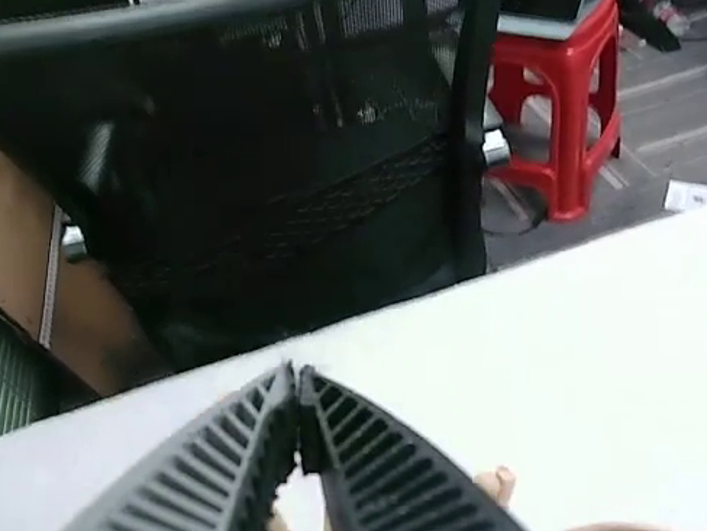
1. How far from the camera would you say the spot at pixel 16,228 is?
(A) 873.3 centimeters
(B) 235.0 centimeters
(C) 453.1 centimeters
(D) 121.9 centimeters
(D)
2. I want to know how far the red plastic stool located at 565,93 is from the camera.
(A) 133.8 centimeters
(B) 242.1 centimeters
(A)
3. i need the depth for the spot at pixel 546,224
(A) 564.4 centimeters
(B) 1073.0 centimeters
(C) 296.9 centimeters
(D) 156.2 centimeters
(D)
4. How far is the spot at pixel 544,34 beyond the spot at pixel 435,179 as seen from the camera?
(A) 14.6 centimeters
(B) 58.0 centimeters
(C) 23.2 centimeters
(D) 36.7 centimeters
(B)
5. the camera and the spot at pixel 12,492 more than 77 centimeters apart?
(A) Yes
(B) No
(B)
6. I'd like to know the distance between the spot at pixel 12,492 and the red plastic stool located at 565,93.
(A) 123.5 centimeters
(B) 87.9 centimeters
(A)
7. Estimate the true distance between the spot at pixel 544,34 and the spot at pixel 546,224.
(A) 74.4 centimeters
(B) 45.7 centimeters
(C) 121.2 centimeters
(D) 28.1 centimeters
(B)
